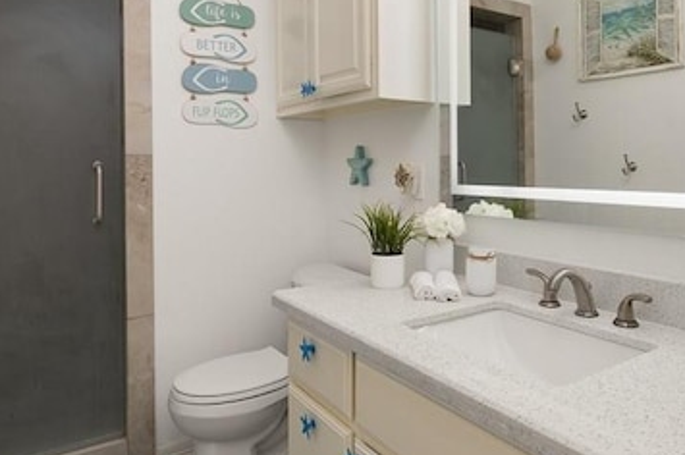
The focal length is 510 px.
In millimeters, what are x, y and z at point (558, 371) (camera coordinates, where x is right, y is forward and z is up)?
(510, 1161, -335)

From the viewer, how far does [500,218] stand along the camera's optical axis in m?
1.54

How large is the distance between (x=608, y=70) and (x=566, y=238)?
1.50ft

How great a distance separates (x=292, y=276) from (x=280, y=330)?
258mm

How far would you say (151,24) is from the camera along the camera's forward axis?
2106 millimetres

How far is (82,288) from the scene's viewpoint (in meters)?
2.26

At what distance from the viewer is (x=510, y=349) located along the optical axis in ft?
4.21

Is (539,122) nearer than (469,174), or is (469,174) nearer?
(539,122)

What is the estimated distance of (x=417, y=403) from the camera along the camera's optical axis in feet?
3.19

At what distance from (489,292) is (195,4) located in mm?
1662

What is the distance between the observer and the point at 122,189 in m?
2.22

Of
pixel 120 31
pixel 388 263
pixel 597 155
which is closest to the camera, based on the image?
pixel 597 155

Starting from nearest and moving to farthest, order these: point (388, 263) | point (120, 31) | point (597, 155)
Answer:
1. point (597, 155)
2. point (388, 263)
3. point (120, 31)

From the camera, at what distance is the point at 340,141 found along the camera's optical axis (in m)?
2.38

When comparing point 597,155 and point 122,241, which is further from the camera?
point 122,241

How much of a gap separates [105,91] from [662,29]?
203cm

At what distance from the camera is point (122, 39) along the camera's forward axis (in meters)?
2.12

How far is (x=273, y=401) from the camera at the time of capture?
1.94 metres

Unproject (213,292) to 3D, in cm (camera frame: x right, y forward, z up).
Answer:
(-52, 234, -26)

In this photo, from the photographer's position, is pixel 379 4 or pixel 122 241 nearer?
pixel 379 4

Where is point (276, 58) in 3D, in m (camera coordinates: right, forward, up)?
(-0.28, 2.32, 0.76)

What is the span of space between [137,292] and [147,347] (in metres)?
0.23

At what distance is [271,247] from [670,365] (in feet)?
5.95
